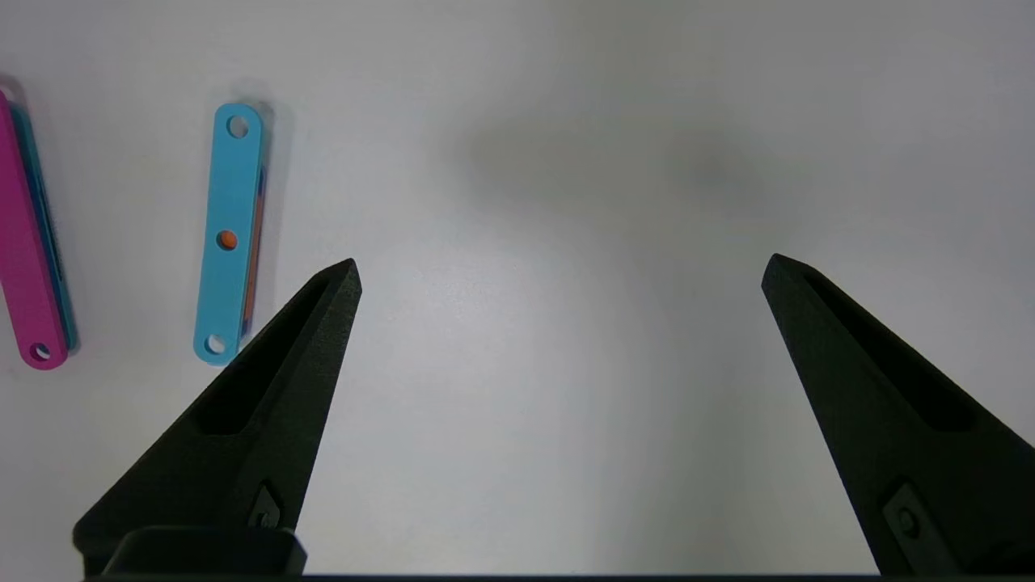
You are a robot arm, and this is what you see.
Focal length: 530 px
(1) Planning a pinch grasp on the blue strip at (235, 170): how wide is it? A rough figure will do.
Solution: around 0.02 metres
